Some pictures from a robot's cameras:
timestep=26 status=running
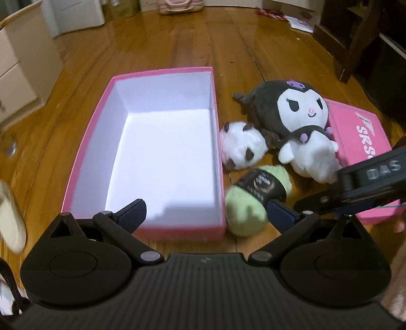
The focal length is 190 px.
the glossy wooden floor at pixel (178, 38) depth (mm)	639
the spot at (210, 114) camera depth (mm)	402
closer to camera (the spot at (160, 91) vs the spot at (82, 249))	spot at (82, 249)
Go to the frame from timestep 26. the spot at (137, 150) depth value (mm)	361
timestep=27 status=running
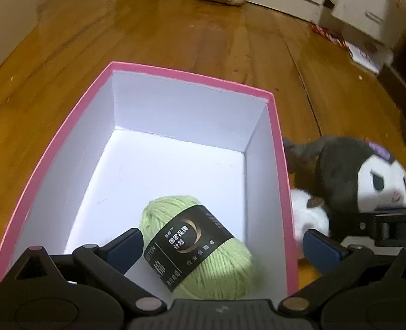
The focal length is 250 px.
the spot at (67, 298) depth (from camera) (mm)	59
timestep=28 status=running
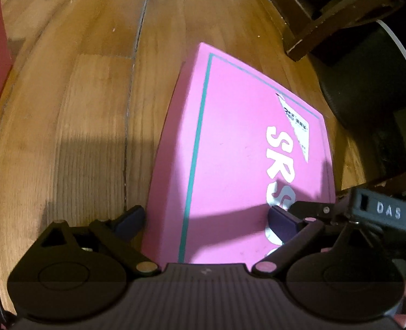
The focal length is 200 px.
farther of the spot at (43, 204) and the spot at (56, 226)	spot at (43, 204)
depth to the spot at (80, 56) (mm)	158
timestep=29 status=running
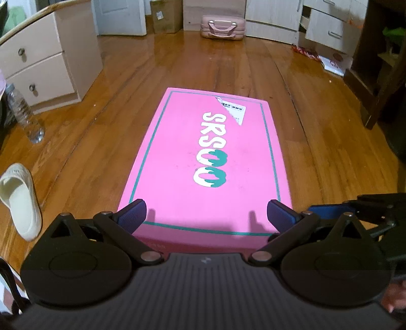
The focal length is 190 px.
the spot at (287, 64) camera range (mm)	780
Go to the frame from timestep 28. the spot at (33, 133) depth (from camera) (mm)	125
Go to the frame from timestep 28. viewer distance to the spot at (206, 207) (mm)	140
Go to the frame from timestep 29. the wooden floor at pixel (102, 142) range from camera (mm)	417
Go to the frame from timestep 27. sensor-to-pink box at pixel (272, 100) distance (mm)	284
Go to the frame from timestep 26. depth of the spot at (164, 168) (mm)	343
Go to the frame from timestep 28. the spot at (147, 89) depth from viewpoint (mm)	186
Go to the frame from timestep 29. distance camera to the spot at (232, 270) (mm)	54
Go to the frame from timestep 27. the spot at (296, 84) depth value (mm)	549
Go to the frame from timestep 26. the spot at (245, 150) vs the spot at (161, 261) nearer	spot at (161, 261)
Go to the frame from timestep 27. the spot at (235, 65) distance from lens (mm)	542
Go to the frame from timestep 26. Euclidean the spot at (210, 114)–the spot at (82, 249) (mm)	375
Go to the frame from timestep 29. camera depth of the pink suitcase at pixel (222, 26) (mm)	932
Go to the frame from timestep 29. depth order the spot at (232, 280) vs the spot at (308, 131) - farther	spot at (308, 131)
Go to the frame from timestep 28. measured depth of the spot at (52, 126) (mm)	134
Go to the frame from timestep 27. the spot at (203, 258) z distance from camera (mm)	188
